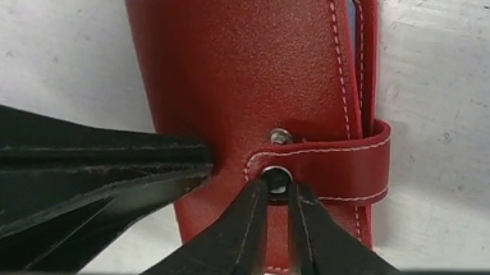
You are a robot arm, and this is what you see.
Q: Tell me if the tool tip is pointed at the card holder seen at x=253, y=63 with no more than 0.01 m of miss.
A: no
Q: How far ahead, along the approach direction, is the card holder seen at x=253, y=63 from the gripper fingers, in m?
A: 0.03
